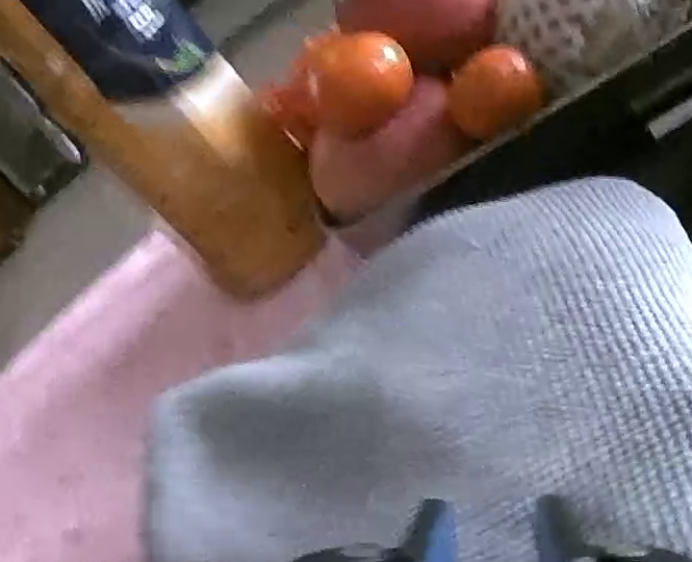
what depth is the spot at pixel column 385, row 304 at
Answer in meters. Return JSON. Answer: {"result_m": 0.240}
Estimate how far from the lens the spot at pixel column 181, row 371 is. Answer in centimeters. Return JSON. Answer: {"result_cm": 43.3}
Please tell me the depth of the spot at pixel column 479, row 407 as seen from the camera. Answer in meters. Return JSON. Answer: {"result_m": 0.194}
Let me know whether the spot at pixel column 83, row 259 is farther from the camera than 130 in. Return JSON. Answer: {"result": false}
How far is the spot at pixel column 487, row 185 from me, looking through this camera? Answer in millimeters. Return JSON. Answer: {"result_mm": 330}
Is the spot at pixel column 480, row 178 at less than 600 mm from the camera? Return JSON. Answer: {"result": true}
